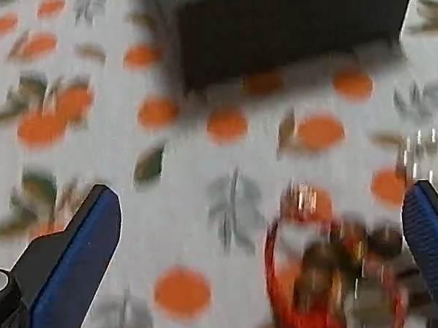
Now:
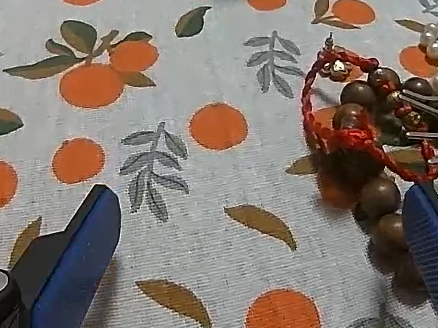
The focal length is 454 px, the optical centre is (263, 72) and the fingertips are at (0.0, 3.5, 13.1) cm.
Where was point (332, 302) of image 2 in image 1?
out of view
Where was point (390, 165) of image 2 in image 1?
out of view
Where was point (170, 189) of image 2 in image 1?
out of view
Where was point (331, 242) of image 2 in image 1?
out of view
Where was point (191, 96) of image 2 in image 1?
[153, 257]
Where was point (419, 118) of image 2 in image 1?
[387, 272]
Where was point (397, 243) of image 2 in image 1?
out of view
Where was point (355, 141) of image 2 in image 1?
out of view
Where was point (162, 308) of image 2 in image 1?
out of view
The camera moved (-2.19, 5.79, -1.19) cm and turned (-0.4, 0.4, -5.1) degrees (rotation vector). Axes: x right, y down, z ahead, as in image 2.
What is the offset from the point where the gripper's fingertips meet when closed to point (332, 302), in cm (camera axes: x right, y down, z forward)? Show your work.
In image 1: out of view, so can't triangulate
Estimated depth ~ 12.2 cm
Right of the camera ~ 2.1 cm
Down from the camera ~ 6.9 cm
Offset = (right, down, depth) - fingertips = (2.1, 6.9, 12.2) - (0.0, 3.5, 13.1) = (2.1, 3.4, -0.9) cm
Would the fingertips close on that exact spot? no
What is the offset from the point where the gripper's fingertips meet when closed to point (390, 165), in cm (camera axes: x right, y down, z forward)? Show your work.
In image 1: out of view, so can't triangulate
Estimated depth ~ 14.2 cm
Right of the camera ~ 4.2 cm
Down from the camera ~ 3.1 cm
Offset = (right, down, depth) - fingertips = (4.2, 3.1, 14.2) - (0.0, 3.5, 13.1) = (4.2, -0.4, 1.1) cm
Would the fingertips close on that exact spot? maybe
